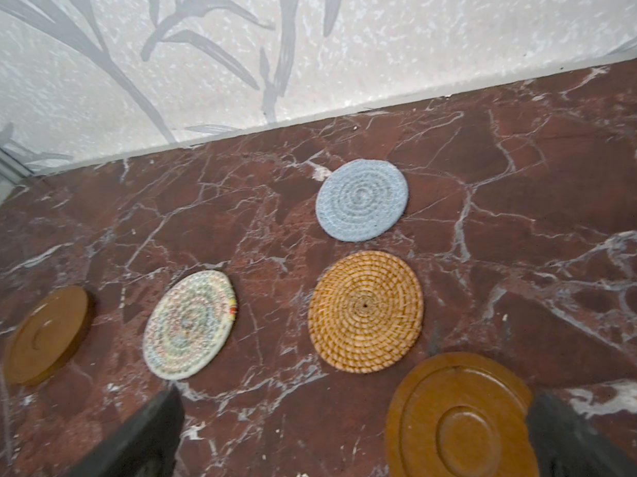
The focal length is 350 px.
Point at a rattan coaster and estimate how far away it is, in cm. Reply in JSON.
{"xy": [368, 302], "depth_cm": 31.4}
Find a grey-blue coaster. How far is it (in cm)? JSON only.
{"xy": [361, 201], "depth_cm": 38.4}
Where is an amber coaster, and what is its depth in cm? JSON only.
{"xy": [48, 337], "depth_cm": 40.6}
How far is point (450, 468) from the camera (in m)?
0.228
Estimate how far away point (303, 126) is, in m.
0.508
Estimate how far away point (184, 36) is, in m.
0.483
